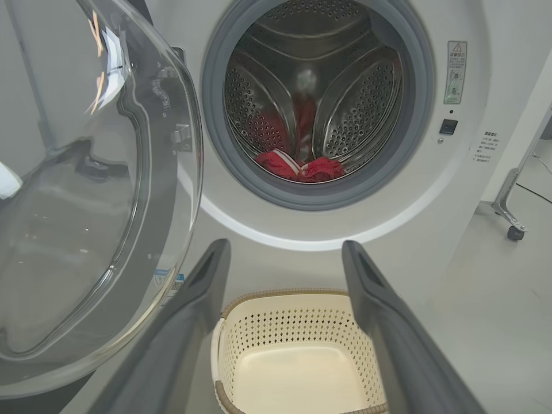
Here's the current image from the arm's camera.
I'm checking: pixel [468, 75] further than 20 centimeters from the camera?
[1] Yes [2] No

1

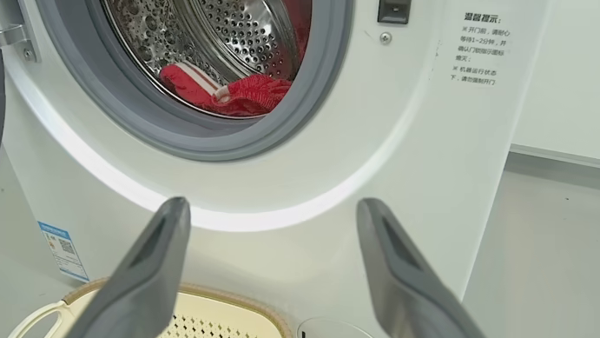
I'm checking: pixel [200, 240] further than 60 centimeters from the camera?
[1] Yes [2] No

2

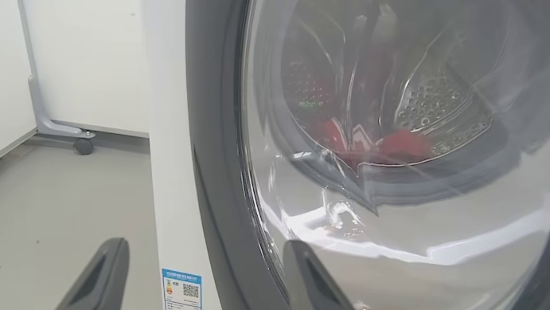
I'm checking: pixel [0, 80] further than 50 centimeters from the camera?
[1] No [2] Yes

2

